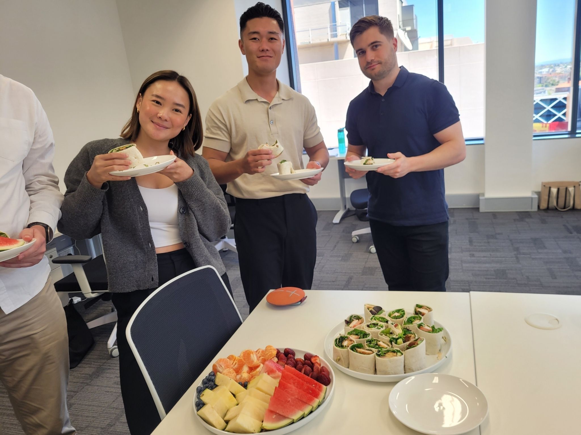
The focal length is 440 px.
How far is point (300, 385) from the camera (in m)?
0.948
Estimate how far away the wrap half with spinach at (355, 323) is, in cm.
121.0
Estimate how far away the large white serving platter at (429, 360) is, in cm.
108.2
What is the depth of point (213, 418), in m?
0.911
